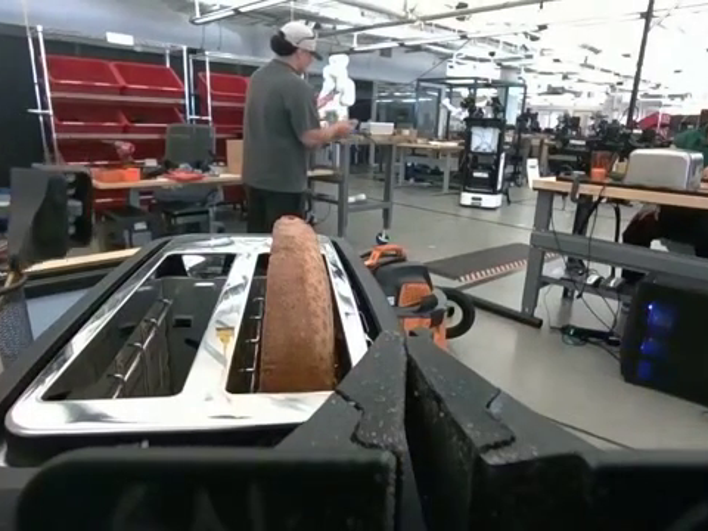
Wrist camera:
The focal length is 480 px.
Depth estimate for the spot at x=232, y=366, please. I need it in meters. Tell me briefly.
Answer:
Roughly 0.14 metres.
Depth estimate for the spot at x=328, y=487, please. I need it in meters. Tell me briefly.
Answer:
Roughly 0.03 metres.
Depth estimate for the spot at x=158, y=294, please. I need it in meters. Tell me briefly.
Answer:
Roughly 0.21 metres.
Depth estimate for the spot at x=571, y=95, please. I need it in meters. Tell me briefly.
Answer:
Roughly 5.02 metres.
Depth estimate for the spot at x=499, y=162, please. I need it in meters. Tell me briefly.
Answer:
Roughly 5.21 metres.
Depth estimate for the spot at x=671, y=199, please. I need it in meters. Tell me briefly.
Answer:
Roughly 2.01 metres.
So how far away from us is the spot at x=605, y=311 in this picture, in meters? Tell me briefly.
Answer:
I'd estimate 2.70 metres.
